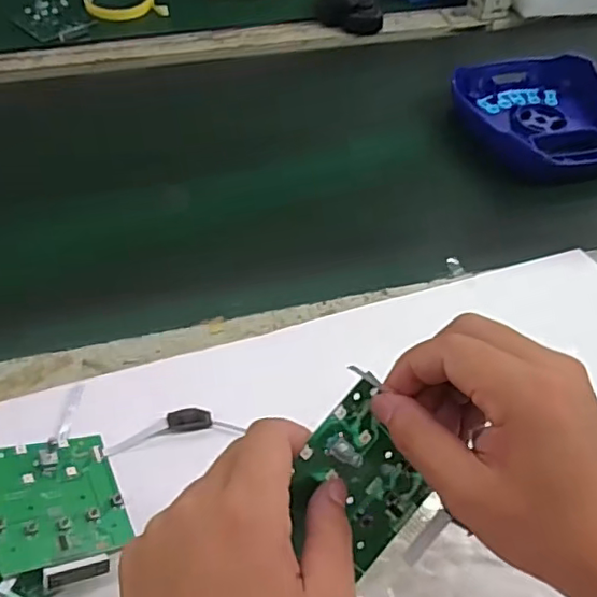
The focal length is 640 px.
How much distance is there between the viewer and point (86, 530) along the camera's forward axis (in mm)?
366

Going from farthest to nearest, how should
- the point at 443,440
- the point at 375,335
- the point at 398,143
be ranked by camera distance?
the point at 398,143, the point at 375,335, the point at 443,440

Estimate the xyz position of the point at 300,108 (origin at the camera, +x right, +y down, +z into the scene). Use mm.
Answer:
(3, -262, 894)

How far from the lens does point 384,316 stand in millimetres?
487

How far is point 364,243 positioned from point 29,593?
0.673 m

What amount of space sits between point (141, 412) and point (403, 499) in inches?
7.54

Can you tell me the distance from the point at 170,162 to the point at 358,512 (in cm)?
66.6

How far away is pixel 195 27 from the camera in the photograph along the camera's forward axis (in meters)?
0.793

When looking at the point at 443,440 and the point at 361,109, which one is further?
the point at 361,109

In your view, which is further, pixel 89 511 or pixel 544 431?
pixel 89 511

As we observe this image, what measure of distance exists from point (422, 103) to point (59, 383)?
23.82 inches

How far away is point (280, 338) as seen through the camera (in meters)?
0.478

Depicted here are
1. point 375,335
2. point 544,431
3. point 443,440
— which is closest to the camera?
point 544,431

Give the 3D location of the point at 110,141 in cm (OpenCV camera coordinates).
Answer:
(-24.4, -20.3, 84.1)

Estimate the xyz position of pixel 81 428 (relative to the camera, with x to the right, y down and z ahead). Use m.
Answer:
(-0.143, 0.086, 0.421)

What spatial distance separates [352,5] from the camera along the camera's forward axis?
77.4 cm

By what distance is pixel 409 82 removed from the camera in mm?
842

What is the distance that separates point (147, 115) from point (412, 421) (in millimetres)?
686

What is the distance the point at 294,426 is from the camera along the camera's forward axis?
0.992ft

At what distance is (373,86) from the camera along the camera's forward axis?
0.862 metres

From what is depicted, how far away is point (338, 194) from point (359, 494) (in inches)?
25.36

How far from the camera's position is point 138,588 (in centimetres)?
25.6

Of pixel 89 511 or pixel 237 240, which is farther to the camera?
pixel 237 240
